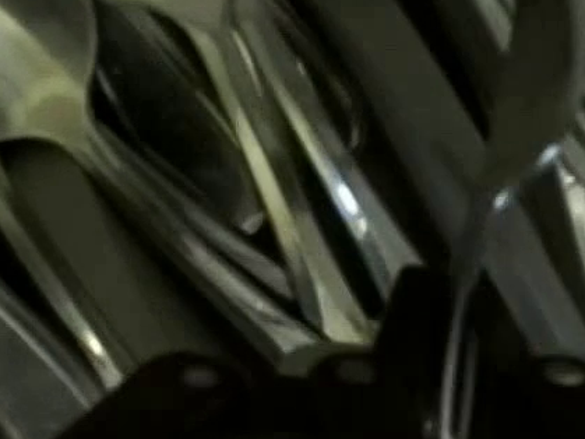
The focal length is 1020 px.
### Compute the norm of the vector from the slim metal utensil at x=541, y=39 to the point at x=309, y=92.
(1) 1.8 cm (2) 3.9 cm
(2)

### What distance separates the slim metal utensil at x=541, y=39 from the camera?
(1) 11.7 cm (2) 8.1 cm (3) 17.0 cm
(3)

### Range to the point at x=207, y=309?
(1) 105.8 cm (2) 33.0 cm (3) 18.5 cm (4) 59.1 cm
(3)

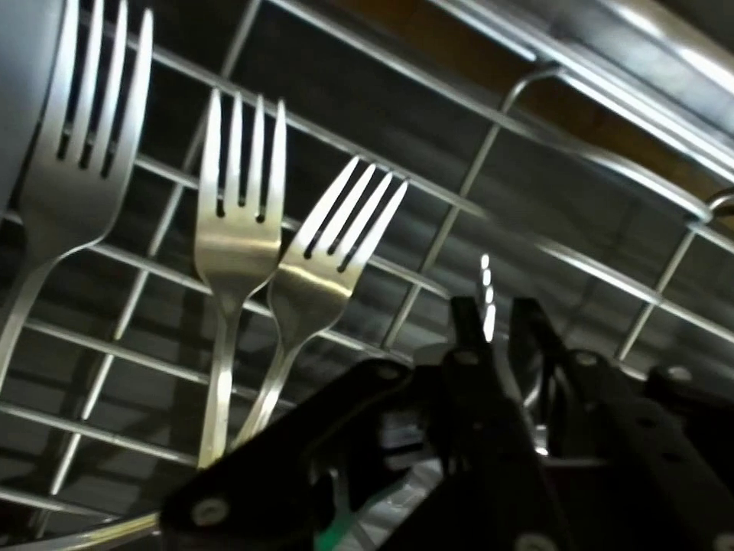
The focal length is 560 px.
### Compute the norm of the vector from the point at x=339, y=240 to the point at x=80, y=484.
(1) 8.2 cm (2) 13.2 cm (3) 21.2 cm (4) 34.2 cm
(2)

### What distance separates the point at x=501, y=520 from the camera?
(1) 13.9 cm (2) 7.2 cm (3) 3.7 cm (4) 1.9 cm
(2)

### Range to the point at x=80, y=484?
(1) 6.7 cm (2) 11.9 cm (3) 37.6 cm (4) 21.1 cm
(4)

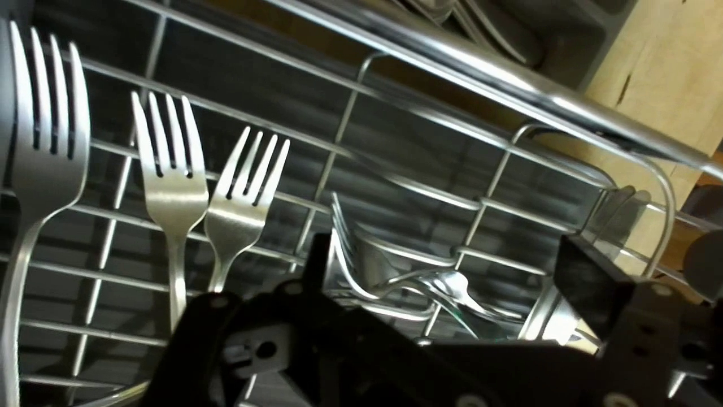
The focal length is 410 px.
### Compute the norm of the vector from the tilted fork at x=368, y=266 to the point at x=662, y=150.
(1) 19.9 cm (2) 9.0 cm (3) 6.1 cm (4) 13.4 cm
(4)

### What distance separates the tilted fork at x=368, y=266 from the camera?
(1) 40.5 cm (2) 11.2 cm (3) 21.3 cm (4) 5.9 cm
(3)

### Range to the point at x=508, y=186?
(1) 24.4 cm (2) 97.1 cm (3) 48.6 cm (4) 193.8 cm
(1)

